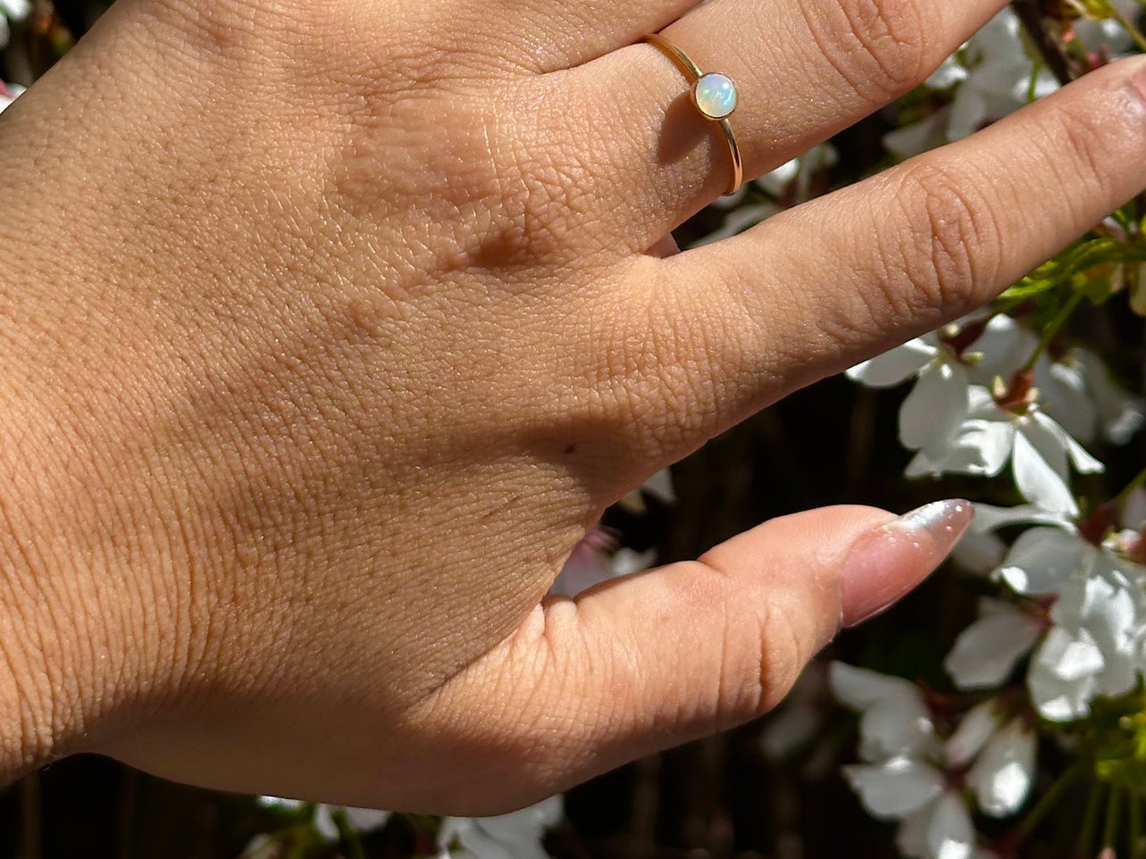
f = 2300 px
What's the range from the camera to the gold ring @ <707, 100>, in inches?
roughly 10.4 inches
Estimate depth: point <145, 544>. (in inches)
roughly 9.9 inches
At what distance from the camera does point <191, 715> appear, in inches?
roughly 10.2 inches
